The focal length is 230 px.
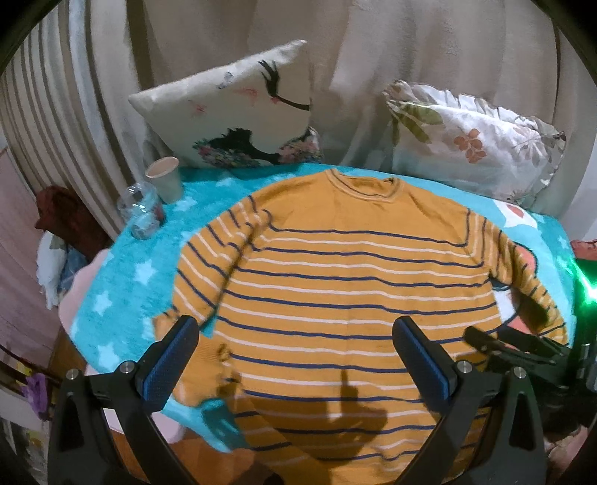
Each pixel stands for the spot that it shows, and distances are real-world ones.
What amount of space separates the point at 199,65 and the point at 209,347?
0.514 metres

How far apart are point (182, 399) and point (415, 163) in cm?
56.6

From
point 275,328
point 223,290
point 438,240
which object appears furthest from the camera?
point 438,240

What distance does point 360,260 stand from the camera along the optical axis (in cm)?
31.8

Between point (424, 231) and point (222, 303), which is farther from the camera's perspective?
point (424, 231)

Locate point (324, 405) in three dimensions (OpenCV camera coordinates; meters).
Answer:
(0.031, 0.169, 0.206)

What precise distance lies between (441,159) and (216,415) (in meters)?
0.573

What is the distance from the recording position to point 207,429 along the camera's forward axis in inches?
7.66

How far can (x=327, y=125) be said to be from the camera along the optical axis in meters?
0.445

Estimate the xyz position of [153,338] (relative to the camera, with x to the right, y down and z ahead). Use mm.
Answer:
(-206, 129, 268)

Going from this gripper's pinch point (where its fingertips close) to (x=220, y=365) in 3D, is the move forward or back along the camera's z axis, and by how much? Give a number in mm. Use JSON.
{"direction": "forward", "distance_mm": 82}

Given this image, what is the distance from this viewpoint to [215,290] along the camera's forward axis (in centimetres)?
28.0

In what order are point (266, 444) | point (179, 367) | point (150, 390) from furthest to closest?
1. point (266, 444)
2. point (179, 367)
3. point (150, 390)

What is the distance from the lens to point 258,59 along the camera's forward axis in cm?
25.4

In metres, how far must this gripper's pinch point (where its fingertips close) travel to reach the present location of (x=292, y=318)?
0.155

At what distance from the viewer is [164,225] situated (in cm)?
40.2

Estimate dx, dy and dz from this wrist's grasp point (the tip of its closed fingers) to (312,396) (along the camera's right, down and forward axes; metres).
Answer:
(0.018, 0.126, 0.085)

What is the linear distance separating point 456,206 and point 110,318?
2.225 feet

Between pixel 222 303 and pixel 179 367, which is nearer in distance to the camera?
pixel 179 367

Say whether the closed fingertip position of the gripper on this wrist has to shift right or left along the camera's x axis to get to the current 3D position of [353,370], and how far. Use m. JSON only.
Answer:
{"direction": "right", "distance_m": 0.064}

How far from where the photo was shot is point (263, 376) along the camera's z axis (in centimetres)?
23.4

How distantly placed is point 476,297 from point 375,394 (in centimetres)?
21.2

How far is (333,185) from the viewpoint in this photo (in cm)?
41.4

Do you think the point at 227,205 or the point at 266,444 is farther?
the point at 227,205

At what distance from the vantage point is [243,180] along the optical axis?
462 millimetres

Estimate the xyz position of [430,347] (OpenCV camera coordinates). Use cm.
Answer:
(5.5, 4.0, 7.7)

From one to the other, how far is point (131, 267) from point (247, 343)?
0.903 ft
